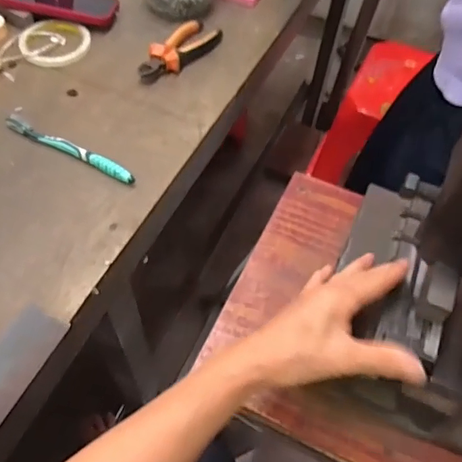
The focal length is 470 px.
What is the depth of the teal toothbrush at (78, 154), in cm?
56.4
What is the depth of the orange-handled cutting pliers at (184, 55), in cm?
66.7
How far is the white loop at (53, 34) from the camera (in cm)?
67.7
